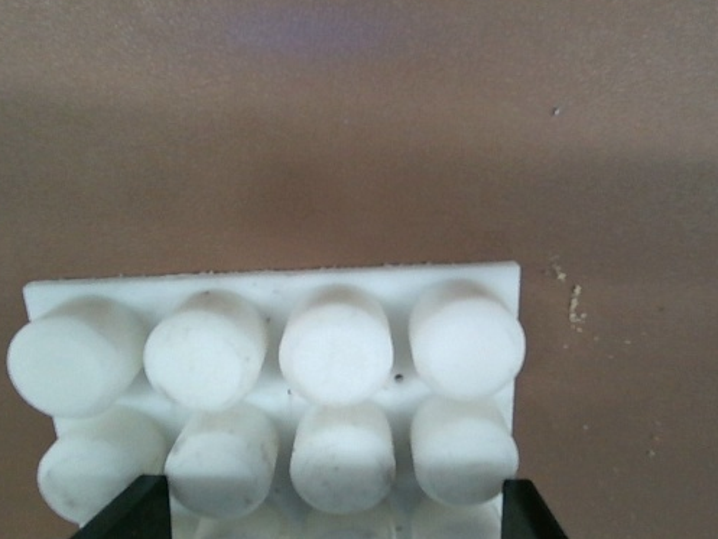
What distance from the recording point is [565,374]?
15.6cm

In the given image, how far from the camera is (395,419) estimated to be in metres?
0.159

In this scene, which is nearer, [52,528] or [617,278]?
[617,278]

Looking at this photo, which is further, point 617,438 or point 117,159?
point 617,438

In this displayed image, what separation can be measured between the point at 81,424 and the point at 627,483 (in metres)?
0.158

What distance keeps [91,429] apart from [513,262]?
11.8 centimetres

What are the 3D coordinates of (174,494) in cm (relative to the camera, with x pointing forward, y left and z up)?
(14.3, 4.7, -5.8)

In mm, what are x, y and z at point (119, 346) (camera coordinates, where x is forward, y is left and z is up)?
(138, 59, -19)

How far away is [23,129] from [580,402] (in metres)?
0.163

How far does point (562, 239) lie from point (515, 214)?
0.015 meters

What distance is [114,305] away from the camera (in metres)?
0.145

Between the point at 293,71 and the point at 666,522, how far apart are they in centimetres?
17.3

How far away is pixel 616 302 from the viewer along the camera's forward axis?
15.0 centimetres

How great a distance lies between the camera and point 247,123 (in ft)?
0.447

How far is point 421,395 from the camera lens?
0.156 metres

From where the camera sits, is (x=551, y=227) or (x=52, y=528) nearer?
(x=551, y=227)

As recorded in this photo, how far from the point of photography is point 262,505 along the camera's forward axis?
0.160 m

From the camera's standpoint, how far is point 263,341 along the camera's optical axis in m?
0.143

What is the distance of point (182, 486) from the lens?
0.142m

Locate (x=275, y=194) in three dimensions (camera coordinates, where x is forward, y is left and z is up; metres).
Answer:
(0.141, 0.021, 0.019)

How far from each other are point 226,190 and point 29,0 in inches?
2.33
